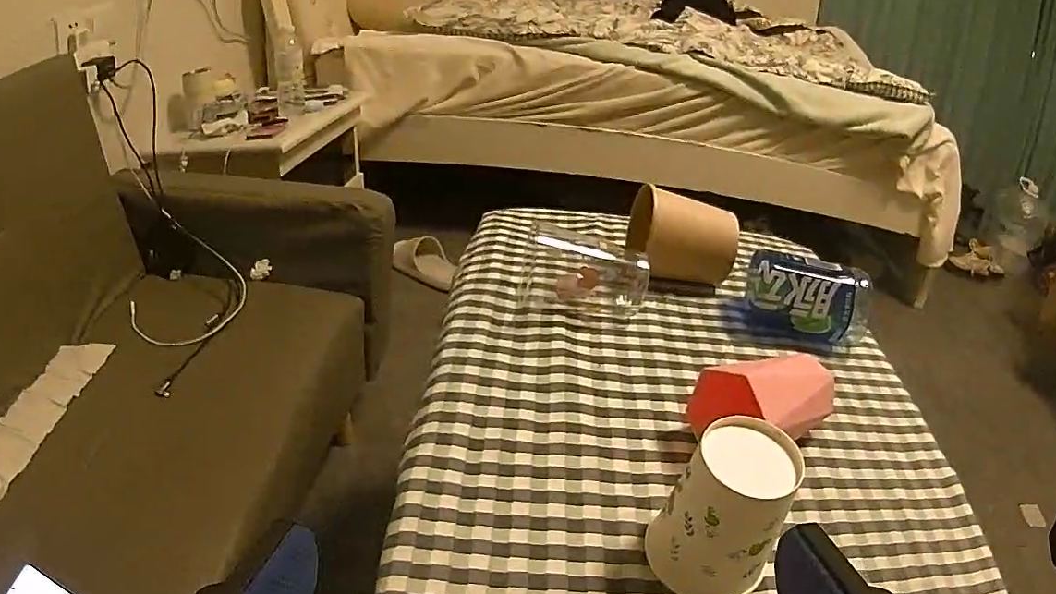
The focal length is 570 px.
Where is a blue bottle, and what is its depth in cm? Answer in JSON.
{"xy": [808, 297], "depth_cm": 44.0}
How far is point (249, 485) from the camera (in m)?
0.56
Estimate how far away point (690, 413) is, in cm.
36.1
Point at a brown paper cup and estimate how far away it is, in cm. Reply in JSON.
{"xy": [691, 239], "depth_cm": 48.0}
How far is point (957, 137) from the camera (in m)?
2.60
